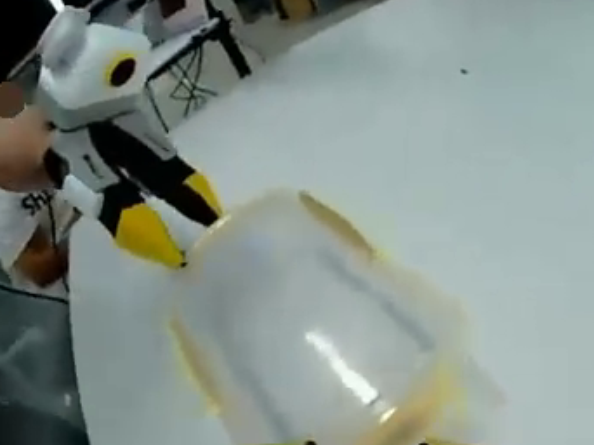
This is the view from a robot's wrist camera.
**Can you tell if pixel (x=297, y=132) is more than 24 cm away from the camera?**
Yep

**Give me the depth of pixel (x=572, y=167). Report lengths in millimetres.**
Looks like 244 mm.

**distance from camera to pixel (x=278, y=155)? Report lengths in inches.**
Its depth is about 17.5 in.

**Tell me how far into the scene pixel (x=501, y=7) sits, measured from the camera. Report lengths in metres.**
I'd say 0.588 m.

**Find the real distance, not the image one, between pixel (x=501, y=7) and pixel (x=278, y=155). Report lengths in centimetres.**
I'd say 58.6 cm.

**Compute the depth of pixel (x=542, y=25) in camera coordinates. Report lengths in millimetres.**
About 470 mm from the camera.

